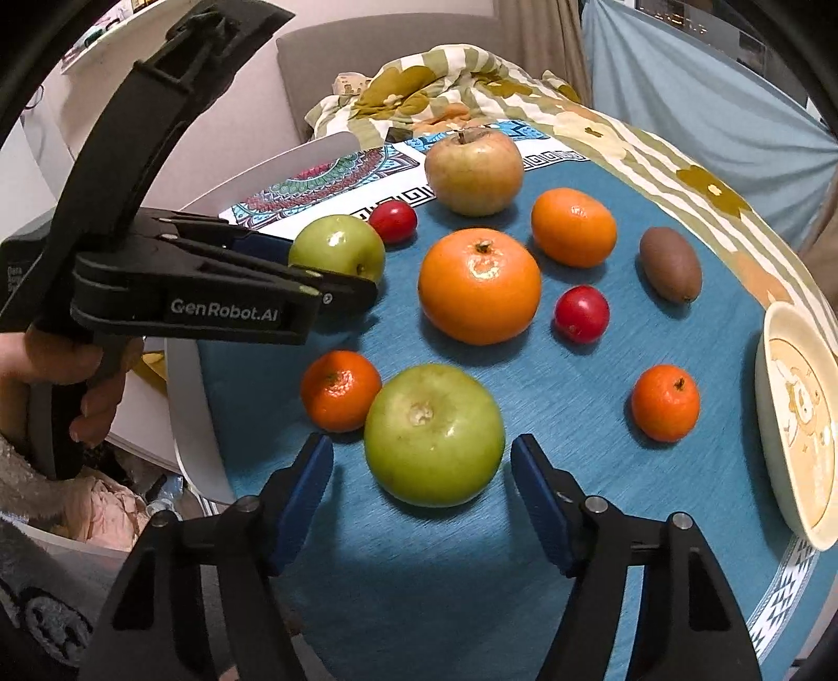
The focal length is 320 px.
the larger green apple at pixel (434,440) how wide about 4.7cm
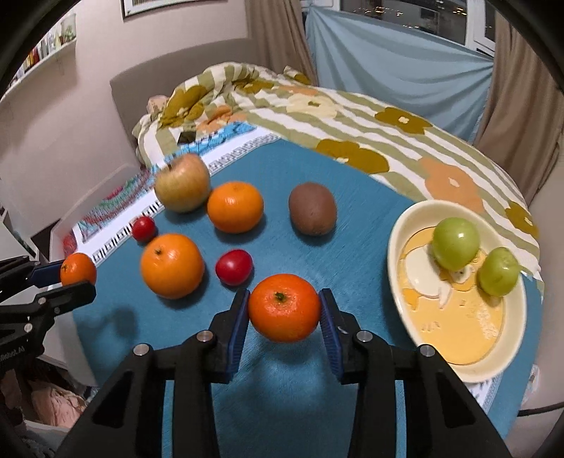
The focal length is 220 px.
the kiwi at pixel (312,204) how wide about 4.7cm
